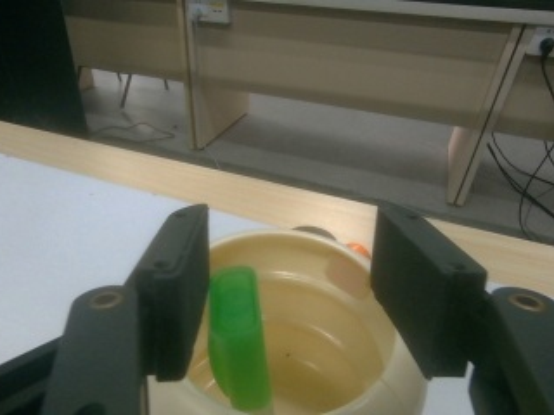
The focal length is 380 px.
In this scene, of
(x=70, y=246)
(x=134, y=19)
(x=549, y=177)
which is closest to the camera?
(x=70, y=246)

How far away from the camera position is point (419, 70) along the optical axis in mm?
1347

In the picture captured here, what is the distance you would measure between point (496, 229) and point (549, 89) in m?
0.523

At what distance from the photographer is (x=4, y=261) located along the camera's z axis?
27.5cm

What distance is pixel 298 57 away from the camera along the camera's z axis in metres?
1.452

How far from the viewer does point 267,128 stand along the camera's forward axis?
210.8 centimetres

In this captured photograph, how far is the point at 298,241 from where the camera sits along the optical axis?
168mm

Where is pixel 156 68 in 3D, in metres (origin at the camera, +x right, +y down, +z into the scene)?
(-0.545, -0.630, 1.668)

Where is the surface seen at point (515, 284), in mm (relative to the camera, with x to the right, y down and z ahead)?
(193, 63, 315)

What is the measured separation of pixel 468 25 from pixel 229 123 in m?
1.209

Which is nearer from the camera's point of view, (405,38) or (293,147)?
(405,38)

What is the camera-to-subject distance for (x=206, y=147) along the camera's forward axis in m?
1.891

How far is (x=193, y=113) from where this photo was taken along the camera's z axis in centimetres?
172.2

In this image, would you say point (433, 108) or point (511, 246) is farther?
point (433, 108)

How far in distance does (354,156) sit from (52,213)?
1.700 metres

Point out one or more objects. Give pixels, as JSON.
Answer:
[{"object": "pot", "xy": [324, 346]}]

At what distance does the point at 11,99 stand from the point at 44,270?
1.155 meters

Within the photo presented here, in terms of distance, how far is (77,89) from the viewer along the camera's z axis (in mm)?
1257
